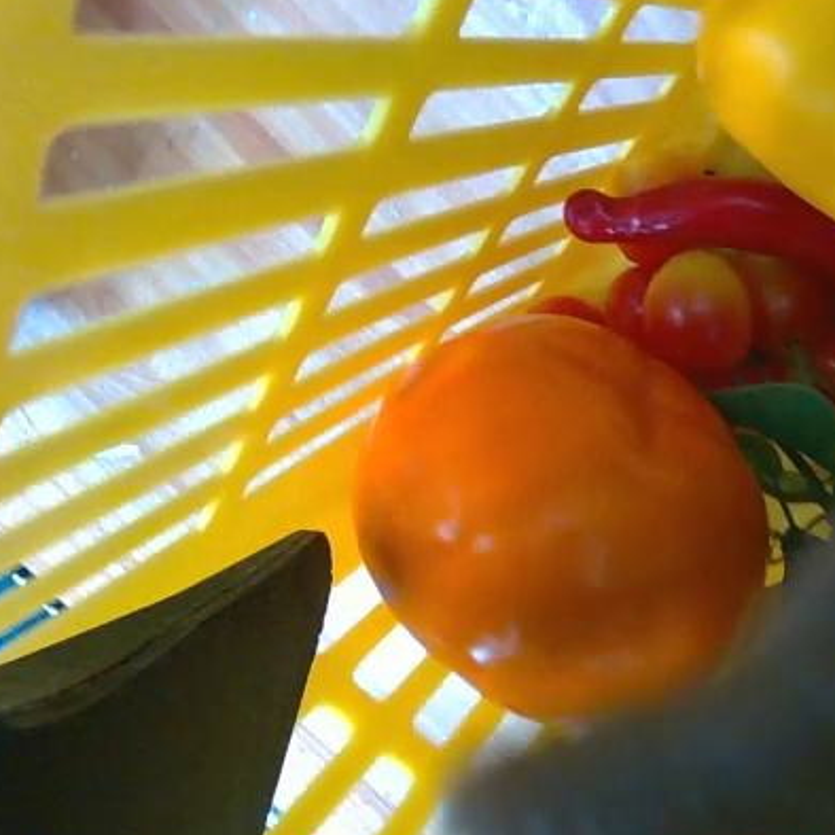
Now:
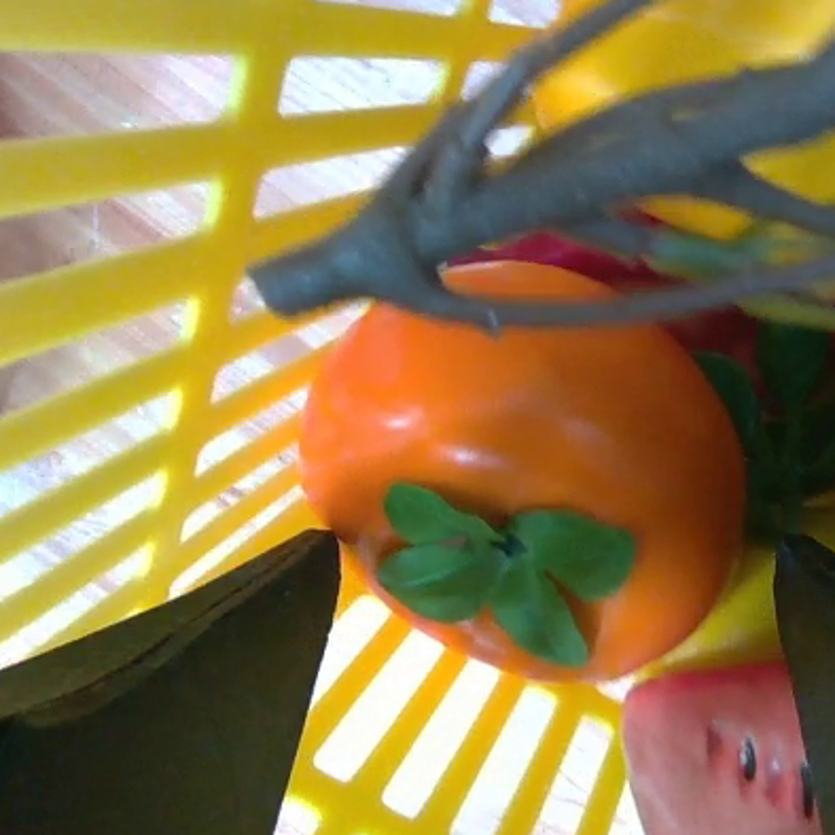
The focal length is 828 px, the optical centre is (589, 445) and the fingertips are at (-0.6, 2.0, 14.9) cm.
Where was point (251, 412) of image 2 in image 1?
[353, 330]
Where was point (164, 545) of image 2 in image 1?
[245, 448]
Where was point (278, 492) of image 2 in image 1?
[368, 400]
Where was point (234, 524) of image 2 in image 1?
[317, 430]
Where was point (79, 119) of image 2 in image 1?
[207, 4]
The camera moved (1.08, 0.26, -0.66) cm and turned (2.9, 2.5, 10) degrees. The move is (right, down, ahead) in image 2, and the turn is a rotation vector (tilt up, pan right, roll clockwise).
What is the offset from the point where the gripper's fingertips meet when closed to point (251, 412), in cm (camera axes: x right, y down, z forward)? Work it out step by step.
In image 1: (353, 330)
Lens distortion: small
With the camera's turn undone = (353, 330) rotated by (-2.9, -2.5, -10) degrees = (302, 417)
Disparity in x = 302 - 251 = 51 px
Pixels from centre = 302 - 589 = -287 px
Depth = (focal length * move right - pixels from centre * move ahead) / disparity = (828 * 1.08 - (-287) * (-0.66)) / 51 = (894.24 - 189.42) / 51 = 704.82 / 51 = 13.8 cm
Right of the camera = (x - centre x) * depth / focal length = (251 - 589) * 13.8 / 828 = -5.6 cm
Down from the camera = (y - centre y) * depth / focal length = (412 - 445) * 13.8 / 828 = -0.6 cm
From the fingertips = (right, down, depth) - fingertips = (-5.6, -0.6, 13.8) - (-0.6, 2.0, 14.9) = (-5.0, -2.6, -1.1) cm
Is that point where the fingertips would close? no
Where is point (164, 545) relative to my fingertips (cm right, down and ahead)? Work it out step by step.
In image 1: (245, 448)
Lens distortion: small
With the camera's turn undone = (245, 448) rotated by (-2.9, -2.5, -10) degrees = (210, 555)
Disparity in x = 210 - 164 = 46 px
Pixels from centre = 210 - 589 = -379 px
Depth = (focal length * move right - pixels from centre * move ahead) / disparity = (828 * 1.08 - (-379) * (-0.66)) / 46 = (894.24 - 250.14) / 46 = 644.1 / 46 = 14.0 cm
Right of the camera = (x - centre x) * depth / focal length = (164 - 589) * 14.0 / 828 = -7.2 cm
Down from the camera = (y - centre y) * depth / focal length = (545 - 445) * 14.0 / 828 = 1.7 cm
From the fingertips = (right, down, depth) - fingertips = (-7.2, 1.7, 14.0) - (-0.6, 2.0, 14.9) = (-6.6, -0.3, -0.9) cm
Is that point where the fingertips would close? no
